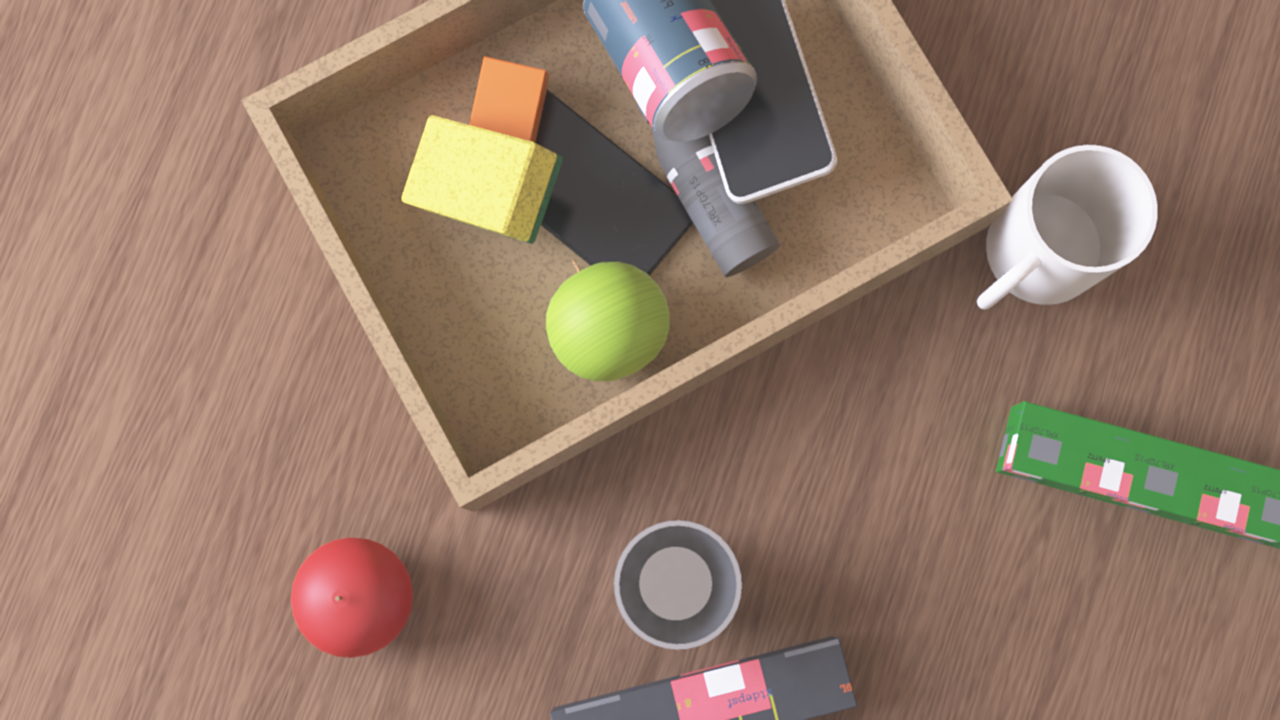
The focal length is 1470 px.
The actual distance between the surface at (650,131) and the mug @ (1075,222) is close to 11.7 in.
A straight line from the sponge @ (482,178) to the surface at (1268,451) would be 21.8 in long.
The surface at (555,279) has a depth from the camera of 39.6 in.
